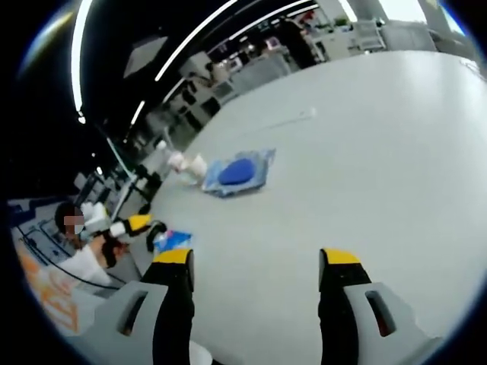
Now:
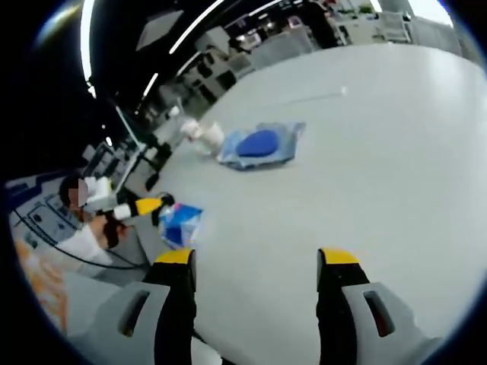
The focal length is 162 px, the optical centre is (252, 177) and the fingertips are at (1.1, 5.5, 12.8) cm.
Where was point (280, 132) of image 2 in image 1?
[255, 160]
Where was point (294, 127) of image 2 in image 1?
[266, 154]
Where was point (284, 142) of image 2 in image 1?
[259, 169]
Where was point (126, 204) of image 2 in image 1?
[121, 222]
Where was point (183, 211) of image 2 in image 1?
[174, 236]
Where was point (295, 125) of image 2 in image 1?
[267, 153]
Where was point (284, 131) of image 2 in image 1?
[257, 158]
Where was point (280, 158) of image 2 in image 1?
[255, 184]
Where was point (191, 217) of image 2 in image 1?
[182, 241]
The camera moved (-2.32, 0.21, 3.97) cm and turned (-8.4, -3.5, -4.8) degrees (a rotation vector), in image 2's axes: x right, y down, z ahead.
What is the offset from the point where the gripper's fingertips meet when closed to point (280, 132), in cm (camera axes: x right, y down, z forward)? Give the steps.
Same point in image 1: (255, 160)
Lens distortion: too large to triangulate
Depth by eye: about 32.0 cm
Right of the camera: about 5.8 cm
Down from the camera: about -9.3 cm
Offset = (right, down, depth) - fingertips = (5.8, -9.3, 32.0) - (1.1, 5.5, 12.8) = (4.7, -14.8, 19.2) cm
Between the fingers? no
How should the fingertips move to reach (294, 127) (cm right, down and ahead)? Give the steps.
Same point in image 1: (266, 154)
Lens distortion: too large to triangulate
Depth by eye: about 29.7 cm
Right of the camera: about 8.2 cm
Down from the camera: about -9.8 cm
Offset = (right, down, depth) - fingertips = (8.2, -9.8, 29.7) - (1.1, 5.5, 12.8) = (7.1, -15.3, 16.9) cm
Between the fingers? no
